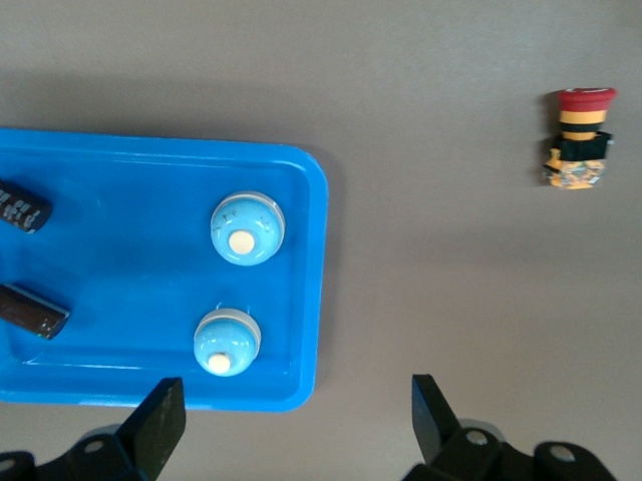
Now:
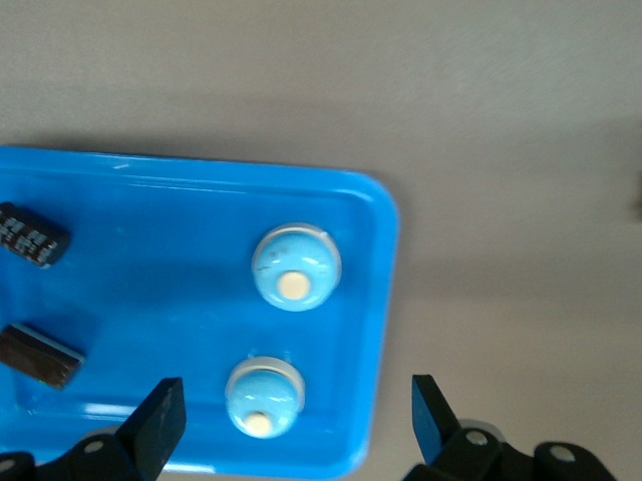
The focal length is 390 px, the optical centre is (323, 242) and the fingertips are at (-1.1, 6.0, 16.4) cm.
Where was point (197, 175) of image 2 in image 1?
[160, 151]
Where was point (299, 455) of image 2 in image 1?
[256, 391]
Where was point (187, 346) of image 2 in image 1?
[159, 301]
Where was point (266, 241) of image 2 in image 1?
[221, 206]
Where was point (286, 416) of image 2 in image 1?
[243, 356]
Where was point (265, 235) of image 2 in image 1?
[220, 202]
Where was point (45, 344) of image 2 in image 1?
[34, 300]
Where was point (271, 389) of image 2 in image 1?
[231, 334]
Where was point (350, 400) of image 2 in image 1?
[296, 342]
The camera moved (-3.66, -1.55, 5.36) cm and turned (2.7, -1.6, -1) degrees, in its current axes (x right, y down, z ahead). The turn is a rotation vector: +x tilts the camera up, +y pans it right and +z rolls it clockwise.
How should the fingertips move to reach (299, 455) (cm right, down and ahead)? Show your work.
In image 1: (256, 391)
Lens distortion: small
Without the rotation = (256, 391) rotated by (-2.7, 1.6, 1) degrees = (263, 411)
Shift in y = 411 − 455 = -44 px
Pixels from centre = 411 − 242 = 169 px
Depth = (focal length × move down − pixels from centre × move ahead) ÷ shift = (390 × (-1.55) − 169 × 5.36) ÷ (-44) = (-604.5 − 905.84) ÷ (-44) = -1510.34 ÷ (-44) = 34.3 cm
Right of the camera ≈ -2.1 cm
Down from the camera ≈ 19.0 cm
Offset = (right, down, depth) − fingertips = (-2.1, 19.0, 34.3) − (-1.1, 6.0, 16.4) = (-1.0, 13.0, 17.9) cm
If I closed now, would that point be between the fingertips? no
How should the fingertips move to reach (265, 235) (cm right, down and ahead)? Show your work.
In image 1: (220, 202)
Lens distortion: small
Without the rotation = (220, 202) rotated by (-2.7, 1.6, 1) degrees = (232, 219)
Shift in x = 232 − 265 = -33 px
Pixels from centre = 232 − 323 = -91 px
Depth = (focal length × move right − pixels from centre × move ahead) ÷ shift = (390 × (-3.66) − (-91) × 5.36) ÷ (-33) = (-1427.4 − (-487.76)) ÷ (-33) = -939.64 ÷ (-33) = 28.5 cm
Right of the camera = (x − centre x) × depth ÷ focal length = (265 − 323) × 28.5 ÷ 390 = -4.2 cm
Down from the camera = (y − centre y) × depth ÷ focal length = (235 − 242) × 28.5 ÷ 390 = -0.5 cm
Offset = (right, down, depth) − fingertips = (-4.2, -0.5, 28.5) − (-1.1, 6.0, 16.4) = (-3.1, -6.5, 12.1) cm
If I closed now, would that point be between the fingertips? no
